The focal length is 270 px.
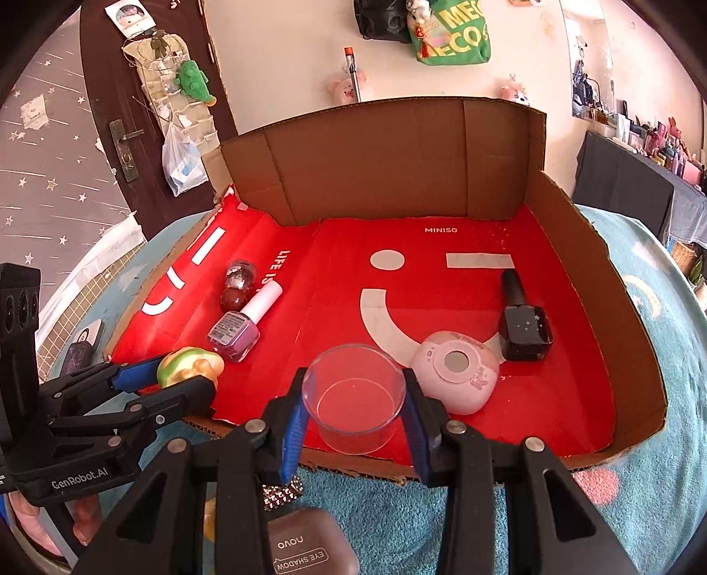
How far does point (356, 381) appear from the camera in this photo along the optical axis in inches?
3.86

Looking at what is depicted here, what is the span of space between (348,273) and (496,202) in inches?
7.11

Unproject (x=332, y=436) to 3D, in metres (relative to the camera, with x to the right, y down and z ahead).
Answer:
(-0.008, 0.047, 0.092)

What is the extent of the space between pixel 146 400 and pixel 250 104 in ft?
4.971

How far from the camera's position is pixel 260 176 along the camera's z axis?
0.945 feet

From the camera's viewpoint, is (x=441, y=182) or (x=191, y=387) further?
(x=441, y=182)

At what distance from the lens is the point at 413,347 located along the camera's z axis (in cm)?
17.9

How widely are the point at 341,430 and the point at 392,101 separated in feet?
0.870

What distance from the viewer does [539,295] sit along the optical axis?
0.182 m

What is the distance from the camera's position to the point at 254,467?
0.060 m

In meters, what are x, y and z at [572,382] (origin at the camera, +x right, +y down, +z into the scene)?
(0.138, 0.047, 0.125)

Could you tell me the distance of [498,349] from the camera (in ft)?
0.539

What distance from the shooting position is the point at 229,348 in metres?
0.186

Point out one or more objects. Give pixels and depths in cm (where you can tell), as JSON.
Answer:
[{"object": "glittery red bottle", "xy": [237, 285], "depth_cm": 23.3}, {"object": "clear plastic cup", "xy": [356, 398]}, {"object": "pink round case", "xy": [455, 372], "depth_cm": 13.5}, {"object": "eye shadow case", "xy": [305, 544]}, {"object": "pink nail polish bottle", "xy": [241, 327], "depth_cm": 19.4}, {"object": "black bottle", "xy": [522, 321], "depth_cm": 15.2}]

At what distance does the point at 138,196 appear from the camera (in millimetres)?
685

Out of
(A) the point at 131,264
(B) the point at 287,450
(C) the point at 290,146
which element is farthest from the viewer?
(A) the point at 131,264

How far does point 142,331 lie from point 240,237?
159 millimetres

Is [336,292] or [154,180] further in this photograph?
[154,180]
